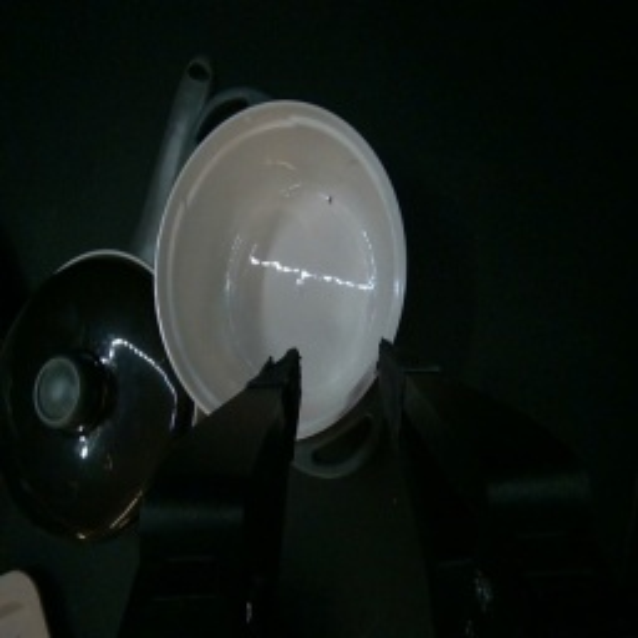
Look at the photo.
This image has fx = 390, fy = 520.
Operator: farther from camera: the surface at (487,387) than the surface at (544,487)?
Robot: Yes
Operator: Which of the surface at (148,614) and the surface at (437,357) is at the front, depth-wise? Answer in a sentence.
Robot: Between the surface at (148,614) and the surface at (437,357), the one that comes first in depth is the surface at (148,614).
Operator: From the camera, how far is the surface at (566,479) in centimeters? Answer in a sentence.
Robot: The distance from the camera to the surface at (566,479) is 7.2 cm.
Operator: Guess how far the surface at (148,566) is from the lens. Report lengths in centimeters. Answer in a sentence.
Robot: The surface at (148,566) has a depth from the camera of 7.0 cm.
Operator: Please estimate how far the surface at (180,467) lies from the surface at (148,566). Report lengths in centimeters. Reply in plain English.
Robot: Straight-line distance, the surface at (180,467) to the surface at (148,566): 1.4 cm.
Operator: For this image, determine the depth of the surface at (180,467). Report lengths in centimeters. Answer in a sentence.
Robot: The depth at the surface at (180,467) is 7.8 cm.
